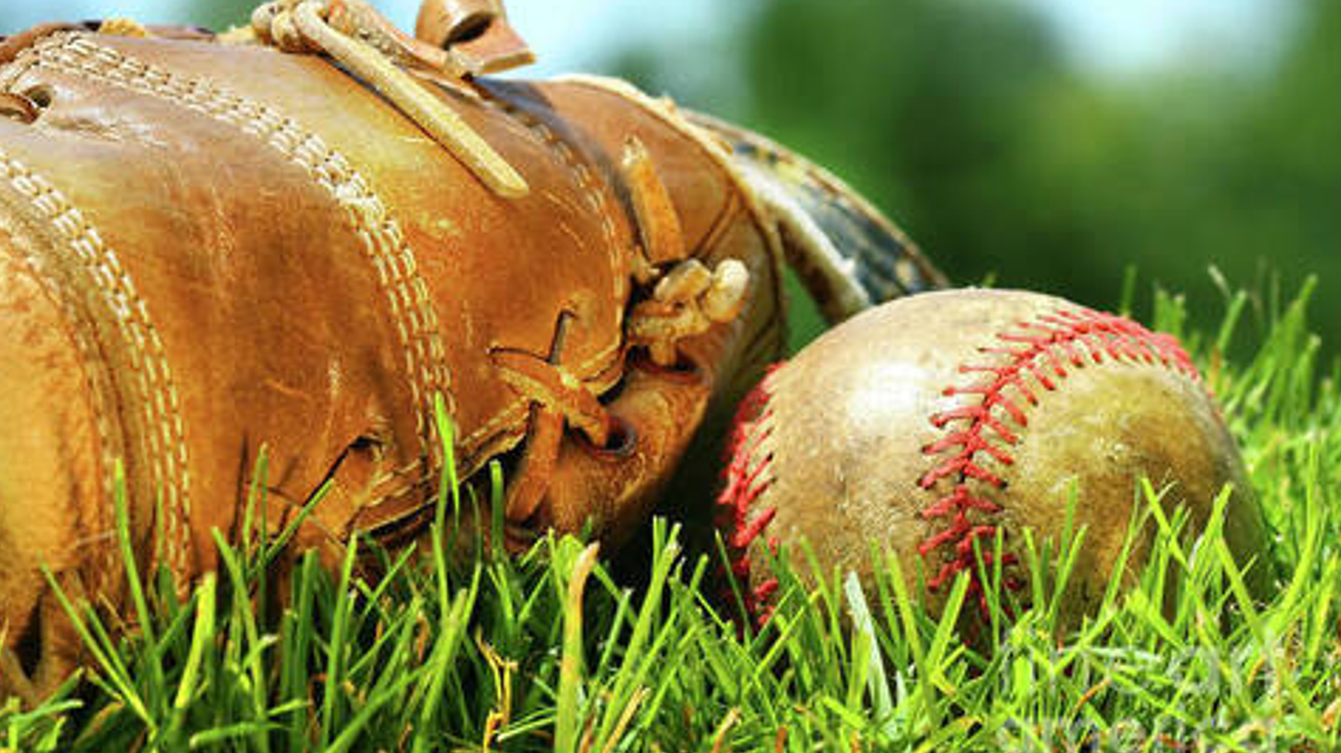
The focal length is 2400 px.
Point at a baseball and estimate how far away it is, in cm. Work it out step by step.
Pixel: (974, 448)
Endpoints: (725, 476), (1223, 426)
Span in the image = √((1223 − 725)² + (476 − 426)²) = 501 px
True span ≈ 6.9 cm
Depth = focal length × true span / span in the image = 2400 × 6.9 / 501 = 33.1 cm
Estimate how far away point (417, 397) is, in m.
0.312
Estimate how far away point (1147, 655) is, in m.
0.301
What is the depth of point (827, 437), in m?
0.332
